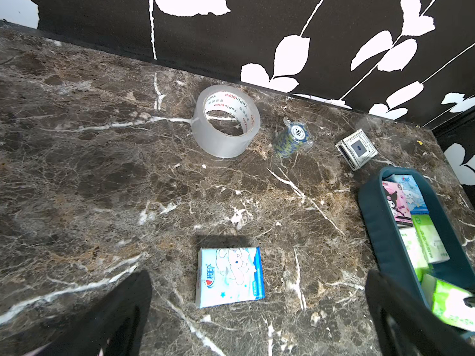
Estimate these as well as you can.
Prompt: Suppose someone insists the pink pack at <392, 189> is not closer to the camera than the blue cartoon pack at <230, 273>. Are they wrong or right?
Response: right

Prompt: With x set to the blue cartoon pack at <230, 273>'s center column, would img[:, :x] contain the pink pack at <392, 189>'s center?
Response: no

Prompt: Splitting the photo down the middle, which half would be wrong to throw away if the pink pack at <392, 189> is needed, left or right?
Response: right

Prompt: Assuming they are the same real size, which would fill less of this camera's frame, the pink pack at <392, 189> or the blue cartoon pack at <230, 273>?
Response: the pink pack

